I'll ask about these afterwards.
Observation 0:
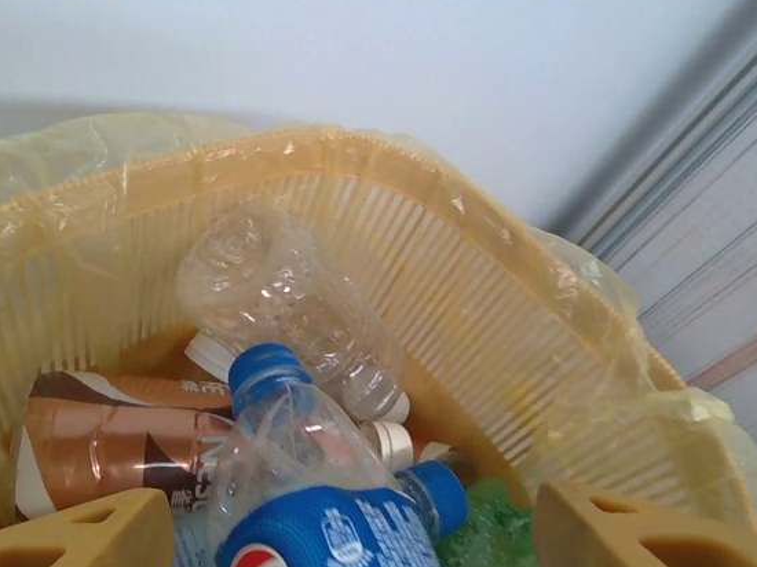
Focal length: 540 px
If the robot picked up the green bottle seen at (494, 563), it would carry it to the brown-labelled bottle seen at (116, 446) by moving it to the left in the frame.
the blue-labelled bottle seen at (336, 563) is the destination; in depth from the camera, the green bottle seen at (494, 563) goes closer
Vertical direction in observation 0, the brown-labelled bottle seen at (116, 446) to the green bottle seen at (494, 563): down.
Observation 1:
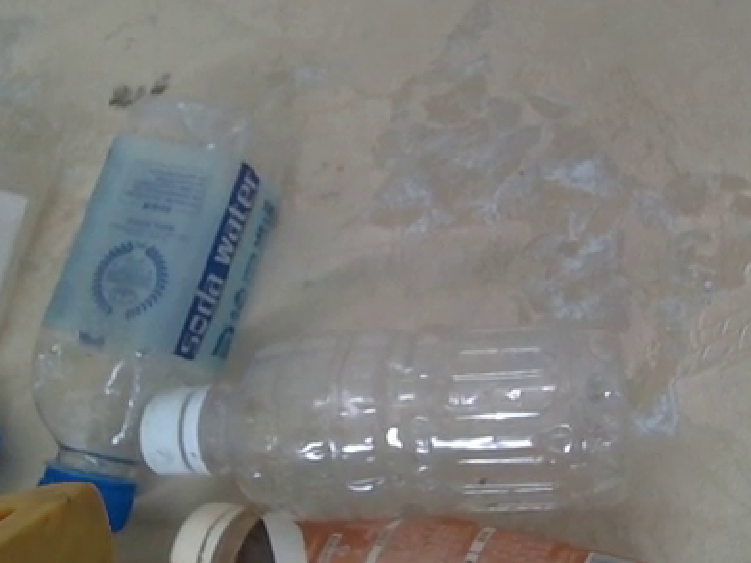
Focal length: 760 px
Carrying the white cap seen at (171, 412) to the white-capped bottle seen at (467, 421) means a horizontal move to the right in the frame.
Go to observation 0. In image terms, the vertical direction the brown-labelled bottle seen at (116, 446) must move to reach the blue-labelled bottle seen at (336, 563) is down.
